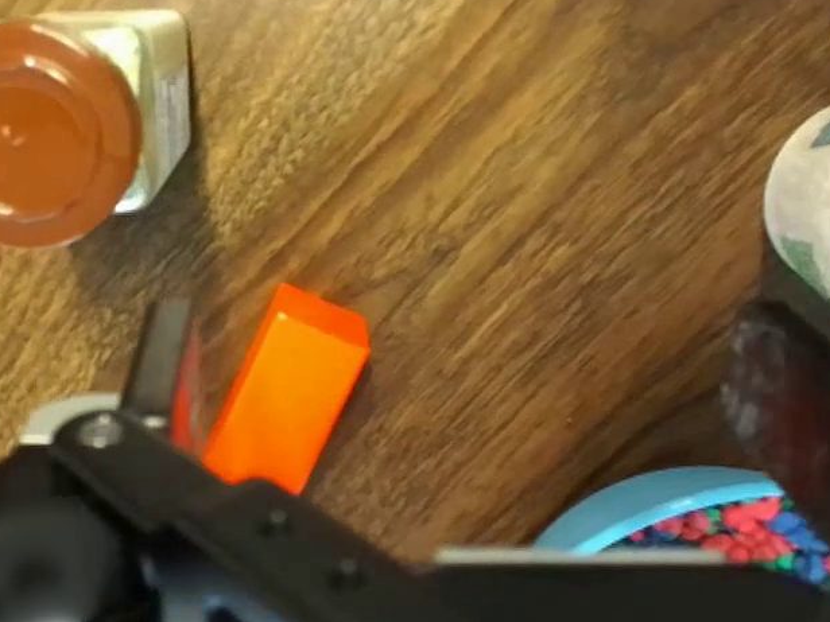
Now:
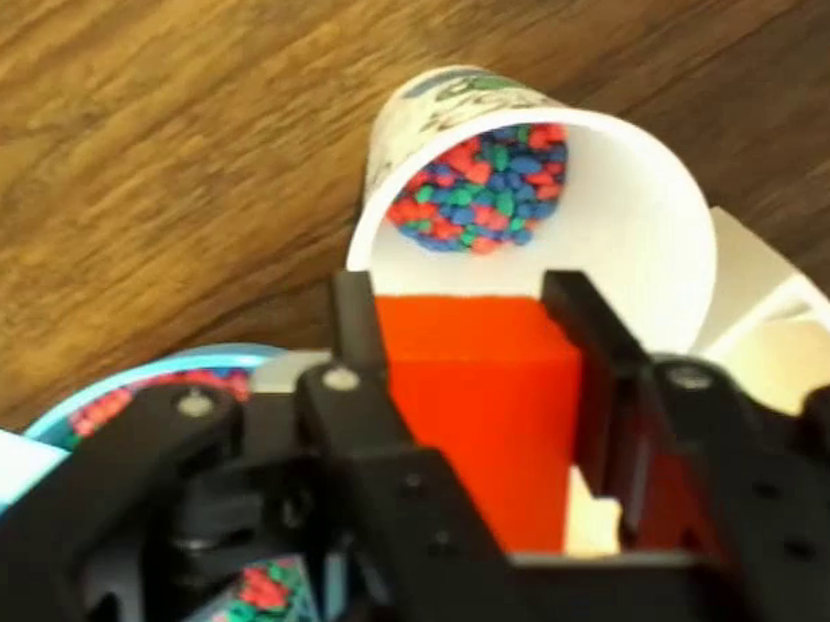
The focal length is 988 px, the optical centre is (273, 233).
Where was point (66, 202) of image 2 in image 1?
[426, 353]
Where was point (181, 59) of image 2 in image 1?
[530, 165]
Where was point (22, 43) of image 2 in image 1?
[353, 189]
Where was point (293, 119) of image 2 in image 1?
[668, 201]
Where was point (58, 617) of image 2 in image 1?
on the gripper
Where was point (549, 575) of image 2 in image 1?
on the gripper
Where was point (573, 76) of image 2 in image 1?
out of view
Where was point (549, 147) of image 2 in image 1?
out of view
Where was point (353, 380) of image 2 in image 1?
on the gripper
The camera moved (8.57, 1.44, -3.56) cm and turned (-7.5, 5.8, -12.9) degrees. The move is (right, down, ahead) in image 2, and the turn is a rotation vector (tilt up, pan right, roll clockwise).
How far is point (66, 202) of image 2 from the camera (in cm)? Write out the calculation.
Match in image 1: (426, 353)
Lens distortion: small
Corrected for the turn = (426, 353) rotated by (7.5, -5.8, 12.9) degrees = (309, 243)
Disparity in x = 309 − 66 = 243 px
Pixels from centre = 309 − 273 = 36 px
Depth = (focal length × move right − pixels from centre × move ahead) / disparity = (988 × 8.57 − 36 × (-3.56)) / 243 = (8467.16 − (-128.16)) / 243 = 8595.32 / 243 = 35.4 cm
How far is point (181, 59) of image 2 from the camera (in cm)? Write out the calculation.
Match in image 1: (530, 165)
Lens distortion: small
Corrected for the turn = (530, 165) rotated by (7.5, -5.8, 12.9) degrees = (452, 85)
Disparity in x = 452 − 181 = 271 px
Pixels from centre = 452 − 273 = 179 px
Depth = (focal length × move right − pixels from centre × move ahead) / disparity = (988 × 8.57 − 179 × (-3.56)) / 271 = (8467.16 − (-637.24)) / 271 = 9104.4 / 271 = 33.6 cm
